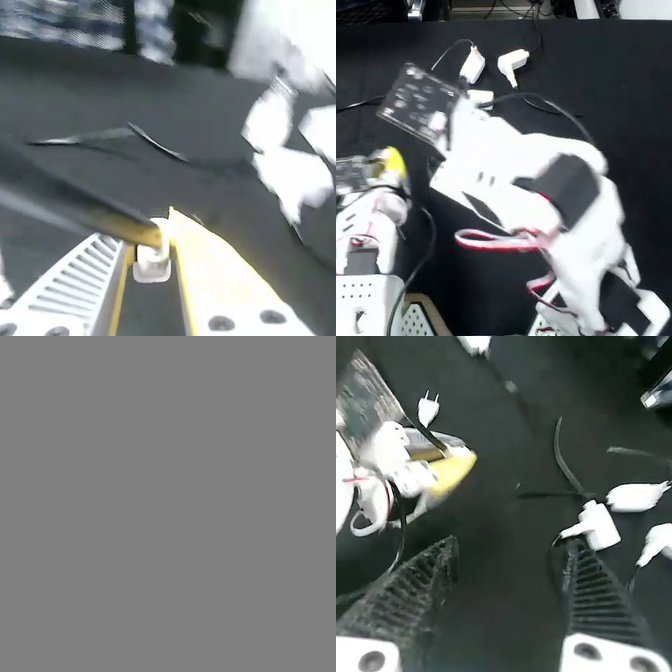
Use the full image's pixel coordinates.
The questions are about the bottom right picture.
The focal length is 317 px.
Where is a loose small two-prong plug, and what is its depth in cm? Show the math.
Pixel: (428, 406)
Edge pixels: (418, 401), (437, 414)
Span in the image = sqrt((437 - 418)^2 + (414 - 401)^2) = 23 px
Actual span: about 2.9 cm
Depth = focal length * actual span / span in the image = 317 * 2.9 / 23 = 40.0 cm
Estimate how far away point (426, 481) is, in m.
0.235
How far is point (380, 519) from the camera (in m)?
0.254
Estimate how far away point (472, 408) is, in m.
0.422
